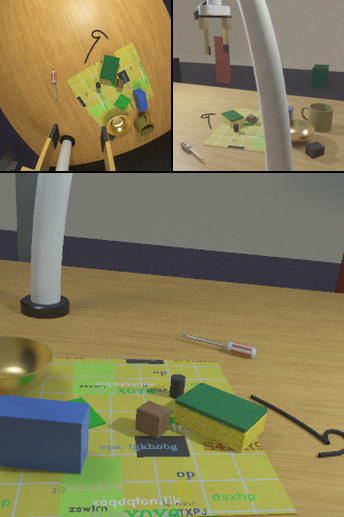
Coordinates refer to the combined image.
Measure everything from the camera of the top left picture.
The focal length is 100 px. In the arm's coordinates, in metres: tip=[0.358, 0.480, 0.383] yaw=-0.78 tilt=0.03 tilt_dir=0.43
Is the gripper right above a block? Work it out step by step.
Block: pixel (119, 83)
Where the gripper would land: (85, 80)
Offset right in the picture ≈ 0.139 m
Offset up in the picture ≈ 0.003 m
Picture right, in the arm's axes = (cos(yaw), sin(yaw)) = (cos(-0.78), sin(-0.78)) = (0.711, -0.703)
Picture up, in the arm's axes = (-sin(yaw), cos(yaw)) = (0.703, 0.711)
Move = offset right × picture right + offset up × picture up = 0.139 × (0.711, -0.703) + 0.003 × (0.703, 0.711) = (0.101, -0.096) m
New position = tip + move = (0.358, 0.480) + (0.101, -0.096) = (0.459, 0.384) m
Distance to move = √(0.101² + (-0.096)²) = 0.139 m
Lined up (within 0.02 m)? 0.139 ≥ 0.02, so no
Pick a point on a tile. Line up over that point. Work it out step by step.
Tile: pixel (122, 102)
Where the gripper would land: (85, 80)
Offset right in the picture ≈ 0.174 m
Offset up in the picture ≈ -0.095 m
Picture right, in the arm's axes = (cos(yaw), sin(yaw)) = (cos(-0.78), sin(-0.78)) = (0.711, -0.703)
Picture up, in the arm's axes = (-sin(yaw), cos(yaw)) = (0.703, 0.711)
Move = offset right × picture right + offset up × picture up = 0.174 × (0.711, -0.703) + (-0.095) × (0.703, 0.711) = (0.057, -0.190) m
New position = tip + move = (0.358, 0.480) + (0.057, -0.190) = (0.415, 0.290) m
Distance to move = √(0.057² + (-0.190)²) = 0.198 m
Lined up before moving (within 0.02 m)? 0.198 ≥ 0.02, so no
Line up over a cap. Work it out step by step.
Cap: pixel (98, 85)
Where the gripper would land: (85, 80)
Offset right in the picture ≈ 0.052 m
Offset up in the picture ≈ -0.009 m
Picture right, in the arm's axes = (cos(yaw), sin(yaw)) = (cos(-0.78), sin(-0.78)) = (0.711, -0.703)
Picture up, in the arm's axes = (-sin(yaw), cos(yaw)) = (0.703, 0.711)
Move = offset right × picture right + offset up × picture up = 0.052 × (0.711, -0.703) + (-0.009) × (0.703, 0.711) = (0.031, -0.043) m
New position = tip + move = (0.358, 0.480) + (0.031, -0.043) = (0.389, 0.437) m
Distance to move = √(0.031² + (-0.043)²) = 0.053 m
Lined up before moving (within 0.02 m)? 0.053 ≥ 0.02, so no
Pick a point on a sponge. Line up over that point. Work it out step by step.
Sponge: pixel (109, 67)
Where the gripper would land: (85, 80)
Offset right in the picture ≈ 0.091 m
Offset up in the picture ≈ 0.063 m
Picture right, in the arm's axes = (cos(yaw), sin(yaw)) = (cos(-0.78), sin(-0.78)) = (0.711, -0.703)
Picture up, in the arm's axes = (-sin(yaw), cos(yaw)) = (0.703, 0.711)
Move = offset right × picture right + offset up × picture up = 0.091 × (0.711, -0.703) + 0.063 × (0.703, 0.711) = (0.109, -0.019) m
New position = tip + move = (0.358, 0.480) + (0.109, -0.019) = (0.467, 0.461) m
Distance to move = √(0.109² + (-0.019)²) = 0.111 m
Lined up before moving (within 0.02 m)? 0.111 ≥ 0.02, so no
